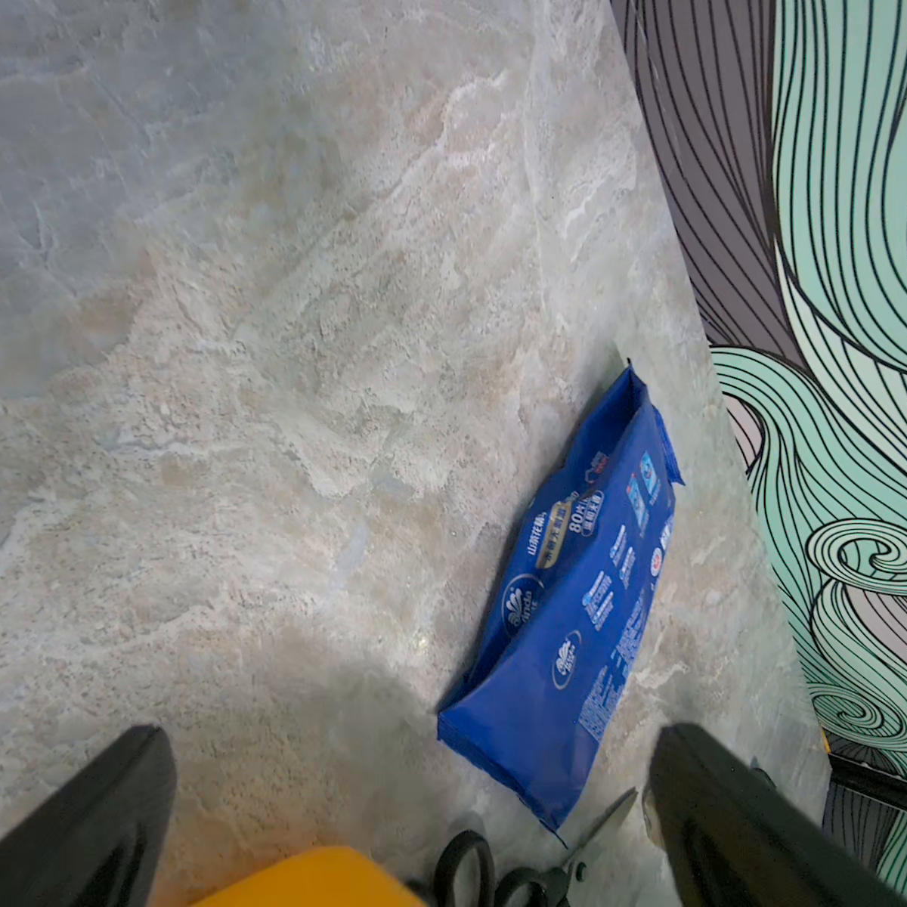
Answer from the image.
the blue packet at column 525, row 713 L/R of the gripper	right
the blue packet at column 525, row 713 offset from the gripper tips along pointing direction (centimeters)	10.4
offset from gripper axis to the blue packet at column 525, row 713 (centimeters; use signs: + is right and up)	(5.4, -12.1)
